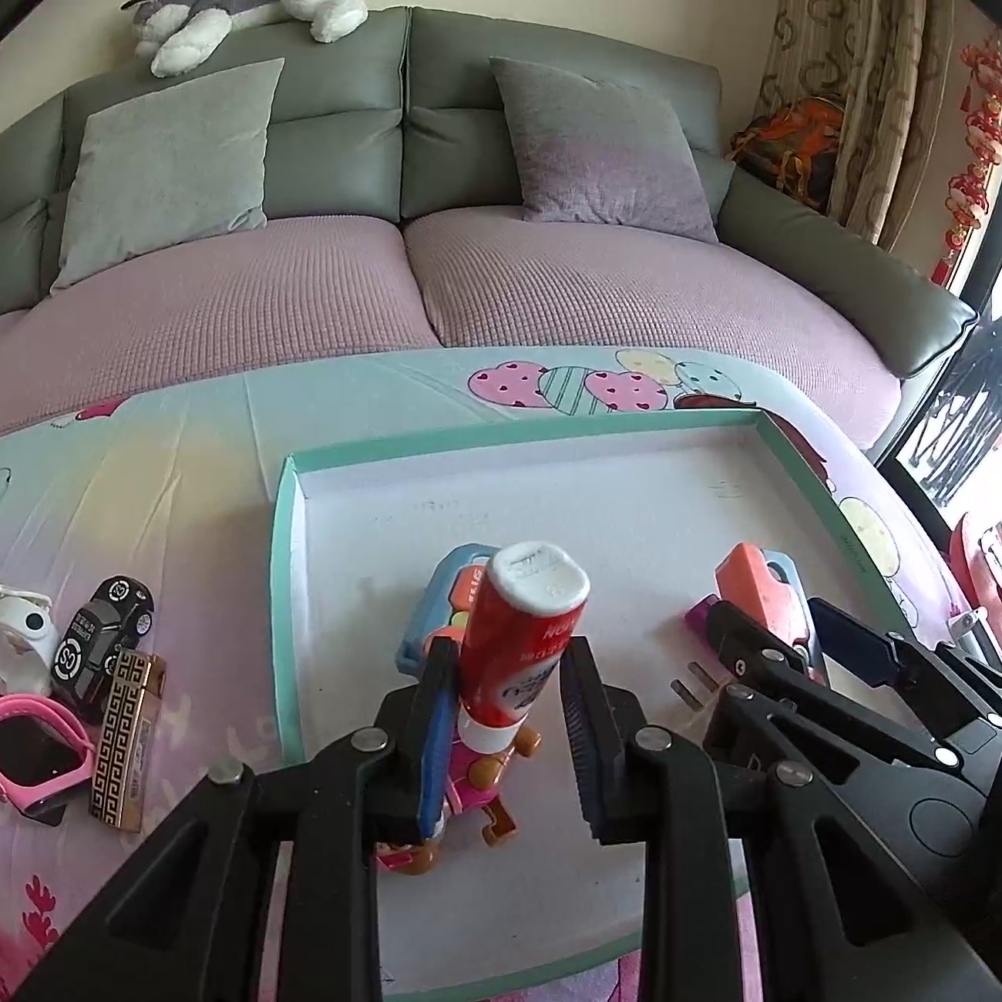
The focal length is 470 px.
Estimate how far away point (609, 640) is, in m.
0.199
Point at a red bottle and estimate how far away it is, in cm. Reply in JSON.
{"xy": [530, 600], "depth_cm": 8.8}
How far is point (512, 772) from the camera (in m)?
0.161
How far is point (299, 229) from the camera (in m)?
0.554
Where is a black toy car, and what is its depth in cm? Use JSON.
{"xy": [115, 617], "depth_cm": 15.5}
